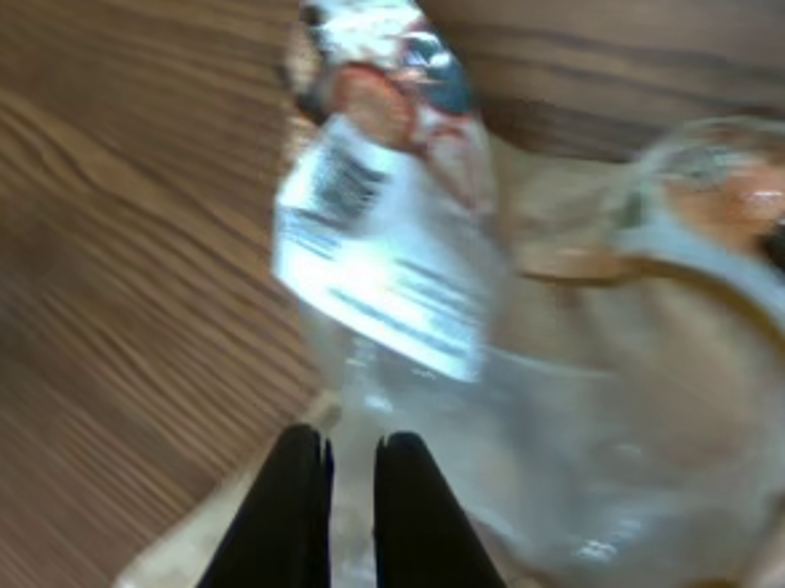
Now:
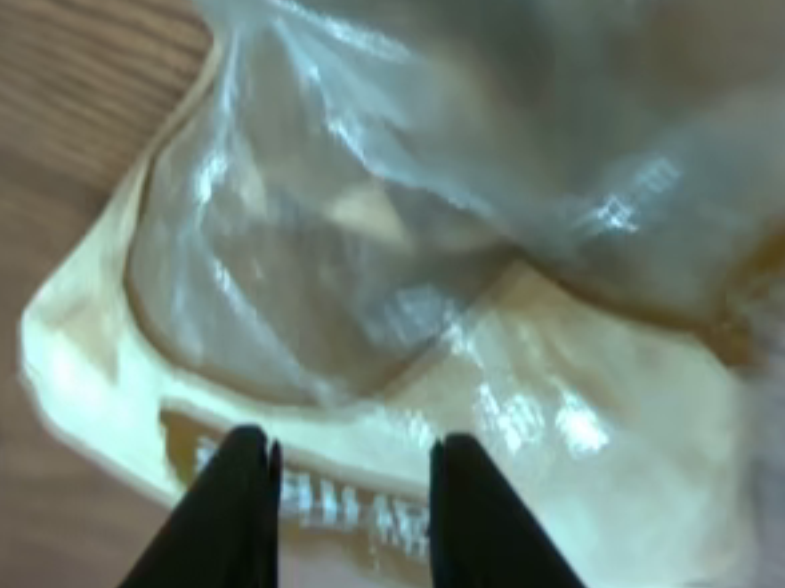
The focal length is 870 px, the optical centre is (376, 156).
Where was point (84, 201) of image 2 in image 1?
[197, 486]
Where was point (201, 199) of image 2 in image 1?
hidden
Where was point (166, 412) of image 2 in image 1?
out of view
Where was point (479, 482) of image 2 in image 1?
on the gripper
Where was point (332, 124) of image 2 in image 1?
hidden
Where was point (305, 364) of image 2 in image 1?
out of view
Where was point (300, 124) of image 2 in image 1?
hidden
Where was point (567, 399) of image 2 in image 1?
out of view
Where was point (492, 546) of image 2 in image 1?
on the gripper
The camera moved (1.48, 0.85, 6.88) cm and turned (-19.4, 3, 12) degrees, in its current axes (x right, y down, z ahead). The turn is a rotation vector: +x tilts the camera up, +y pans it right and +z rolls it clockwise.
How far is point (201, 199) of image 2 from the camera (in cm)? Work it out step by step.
In image 1: hidden, so can't triangulate
Depth by eye: about 15.6 cm
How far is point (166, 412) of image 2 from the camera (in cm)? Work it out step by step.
In image 1: out of view, so can't triangulate
Depth by eye: about 16.0 cm
